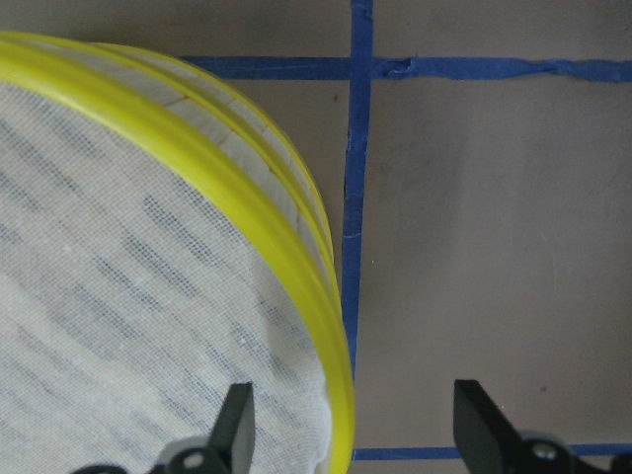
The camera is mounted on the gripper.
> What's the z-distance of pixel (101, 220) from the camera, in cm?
14.6cm
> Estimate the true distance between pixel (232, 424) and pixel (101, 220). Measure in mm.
75mm
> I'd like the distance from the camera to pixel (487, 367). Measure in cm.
27.7cm
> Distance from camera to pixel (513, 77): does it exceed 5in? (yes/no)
Yes
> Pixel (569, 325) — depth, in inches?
10.5in
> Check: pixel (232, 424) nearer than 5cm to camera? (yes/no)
No
